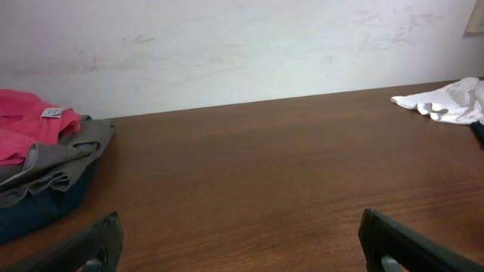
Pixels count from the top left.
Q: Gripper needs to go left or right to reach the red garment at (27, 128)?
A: Left.
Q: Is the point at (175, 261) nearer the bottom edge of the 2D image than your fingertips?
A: Yes.
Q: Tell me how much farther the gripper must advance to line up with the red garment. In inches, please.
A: 8.9 inches.
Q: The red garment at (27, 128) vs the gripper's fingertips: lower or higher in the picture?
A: Higher.
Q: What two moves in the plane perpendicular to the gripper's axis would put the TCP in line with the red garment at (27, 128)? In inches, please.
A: 11.4 inches to the left / 2.4 inches down.
